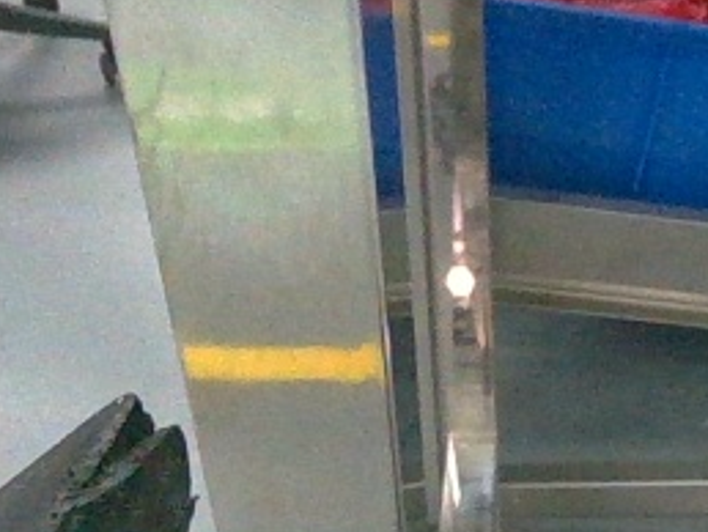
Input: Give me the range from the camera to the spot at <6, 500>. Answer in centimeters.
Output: 8.8 cm
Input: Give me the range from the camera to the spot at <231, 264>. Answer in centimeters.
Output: 18.3 cm
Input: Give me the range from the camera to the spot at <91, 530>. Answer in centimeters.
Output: 8.7 cm
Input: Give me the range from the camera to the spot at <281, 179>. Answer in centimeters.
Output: 17.6 cm
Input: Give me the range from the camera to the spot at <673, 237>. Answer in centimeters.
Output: 87.7 cm
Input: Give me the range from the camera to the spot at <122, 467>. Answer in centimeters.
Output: 9.2 cm
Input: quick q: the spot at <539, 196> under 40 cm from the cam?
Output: No
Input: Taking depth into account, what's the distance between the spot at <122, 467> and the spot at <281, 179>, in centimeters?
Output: 8.9 cm
